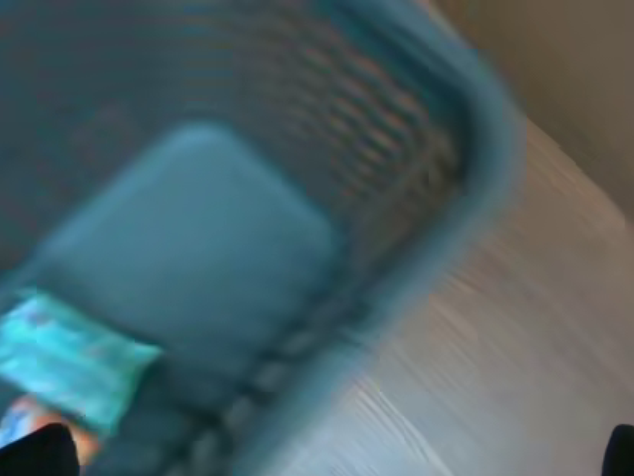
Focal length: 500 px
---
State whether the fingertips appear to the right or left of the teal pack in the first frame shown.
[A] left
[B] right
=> B
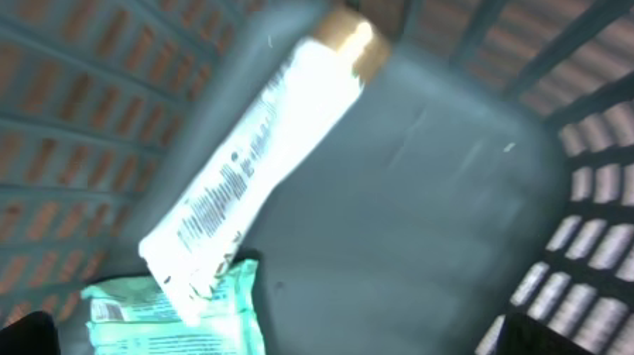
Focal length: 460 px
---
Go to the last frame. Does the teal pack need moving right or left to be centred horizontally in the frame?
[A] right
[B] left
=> A
